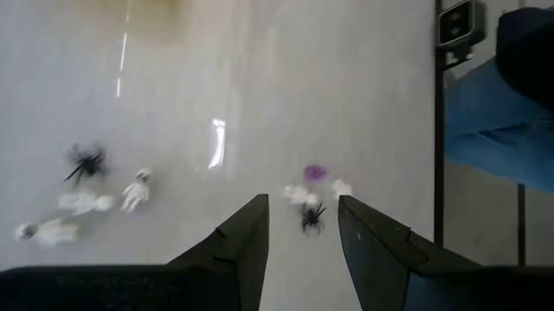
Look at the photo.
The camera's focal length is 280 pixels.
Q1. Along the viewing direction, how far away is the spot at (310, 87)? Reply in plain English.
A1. About 29.3 cm from the camera.

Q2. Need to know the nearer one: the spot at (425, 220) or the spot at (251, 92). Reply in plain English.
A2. Pretty sure it's the spot at (251, 92).

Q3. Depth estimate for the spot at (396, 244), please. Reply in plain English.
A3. Roughly 6.7 cm.

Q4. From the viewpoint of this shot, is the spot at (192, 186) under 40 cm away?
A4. yes

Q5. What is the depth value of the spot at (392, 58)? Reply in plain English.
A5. Around 33.5 cm.

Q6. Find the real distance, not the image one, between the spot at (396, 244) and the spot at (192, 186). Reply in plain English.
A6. approx 20.8 cm

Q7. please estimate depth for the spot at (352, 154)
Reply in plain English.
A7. Maybe 30.9 cm.

